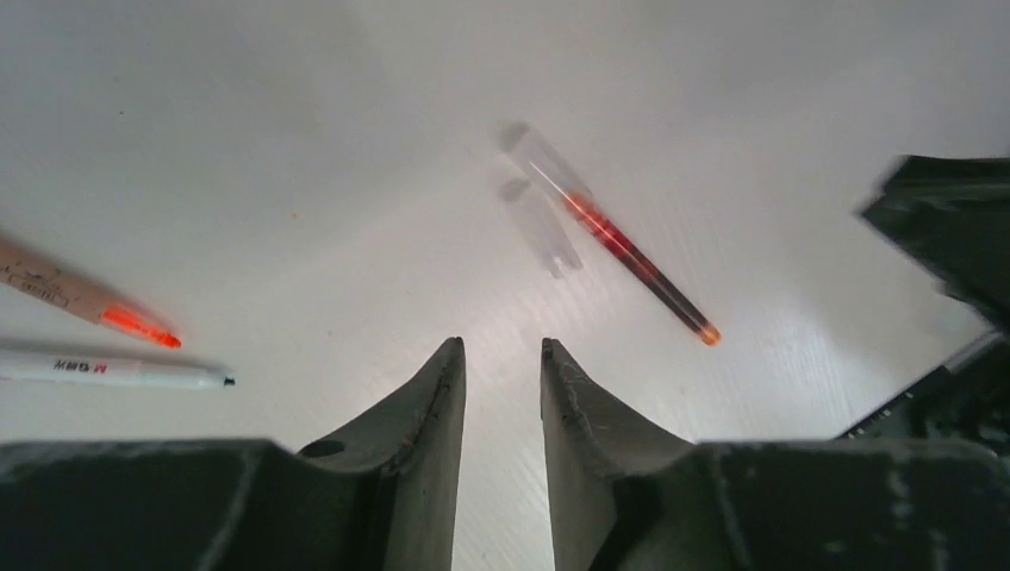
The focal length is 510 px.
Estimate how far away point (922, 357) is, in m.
0.320
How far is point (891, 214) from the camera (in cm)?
13.7
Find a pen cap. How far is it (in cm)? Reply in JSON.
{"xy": [531, 211], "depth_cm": 21.9}
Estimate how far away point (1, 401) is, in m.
0.184
